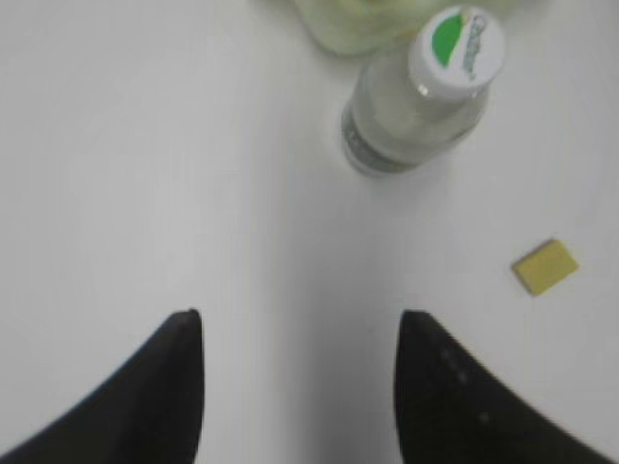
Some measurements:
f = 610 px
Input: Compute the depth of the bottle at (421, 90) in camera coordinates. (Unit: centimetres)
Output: That's 23.7cm.
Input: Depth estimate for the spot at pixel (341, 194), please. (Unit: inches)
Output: 15.0in.
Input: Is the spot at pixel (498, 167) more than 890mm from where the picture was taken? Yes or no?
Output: no
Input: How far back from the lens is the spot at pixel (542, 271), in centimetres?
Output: It's about 37.6cm away.
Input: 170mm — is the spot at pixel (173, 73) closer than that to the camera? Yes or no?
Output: no
